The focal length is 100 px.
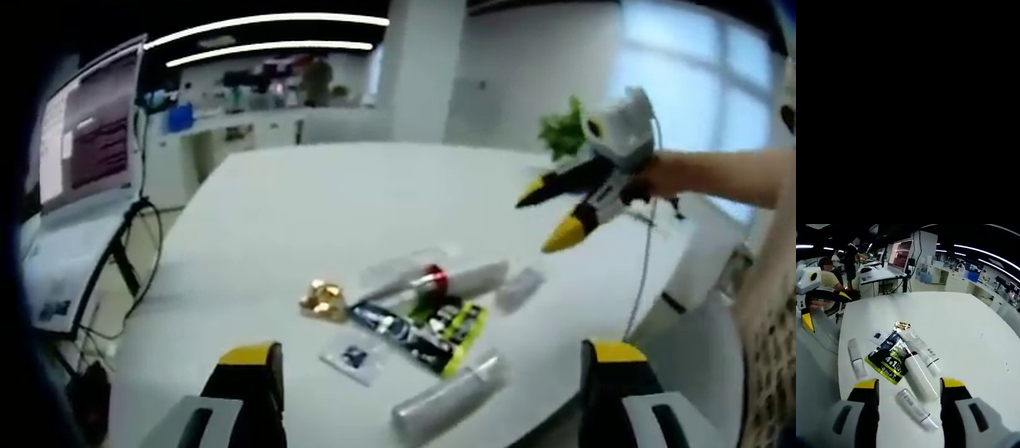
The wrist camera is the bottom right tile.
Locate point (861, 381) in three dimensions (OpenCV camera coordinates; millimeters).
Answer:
(-121, 116, 213)

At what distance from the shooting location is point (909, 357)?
0.764 feet

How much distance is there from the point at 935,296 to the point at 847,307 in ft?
1.81

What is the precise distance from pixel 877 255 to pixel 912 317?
57.62 inches

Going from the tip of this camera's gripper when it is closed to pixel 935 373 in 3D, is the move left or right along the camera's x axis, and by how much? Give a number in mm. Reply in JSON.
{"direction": "right", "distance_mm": 61}

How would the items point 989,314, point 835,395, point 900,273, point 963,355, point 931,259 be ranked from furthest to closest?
1. point 931,259
2. point 989,314
3. point 900,273
4. point 963,355
5. point 835,395

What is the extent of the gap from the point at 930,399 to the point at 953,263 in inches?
214.82

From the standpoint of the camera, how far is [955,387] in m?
0.08

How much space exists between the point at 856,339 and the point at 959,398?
33.3 centimetres

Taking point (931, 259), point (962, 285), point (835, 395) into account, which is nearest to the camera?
point (835, 395)

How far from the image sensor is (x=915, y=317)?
415mm

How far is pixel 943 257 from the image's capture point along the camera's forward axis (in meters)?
3.48

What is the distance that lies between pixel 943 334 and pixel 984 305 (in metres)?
0.74

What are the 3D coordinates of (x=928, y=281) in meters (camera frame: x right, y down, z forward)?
(0.730, -1.929, 3.039)

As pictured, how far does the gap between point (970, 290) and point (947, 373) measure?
8.878 ft

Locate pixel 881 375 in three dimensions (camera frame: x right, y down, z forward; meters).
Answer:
(-0.069, 0.103, 0.231)

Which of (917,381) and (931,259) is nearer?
(917,381)

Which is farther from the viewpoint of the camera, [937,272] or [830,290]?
[937,272]

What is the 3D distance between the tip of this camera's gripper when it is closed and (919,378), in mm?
87

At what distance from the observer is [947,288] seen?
2.55 m

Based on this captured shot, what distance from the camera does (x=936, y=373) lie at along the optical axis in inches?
9.48

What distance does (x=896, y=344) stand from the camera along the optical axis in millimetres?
300

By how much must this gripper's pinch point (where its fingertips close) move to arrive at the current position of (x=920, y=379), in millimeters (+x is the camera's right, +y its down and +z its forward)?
(14, 42, 75)

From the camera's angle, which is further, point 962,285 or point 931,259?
point 931,259

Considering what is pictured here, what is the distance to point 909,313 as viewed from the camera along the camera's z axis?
43.6cm

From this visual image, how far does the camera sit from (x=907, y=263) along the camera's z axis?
0.44 metres

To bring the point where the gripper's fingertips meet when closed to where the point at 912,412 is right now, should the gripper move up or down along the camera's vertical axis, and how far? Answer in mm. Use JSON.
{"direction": "down", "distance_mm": 109}
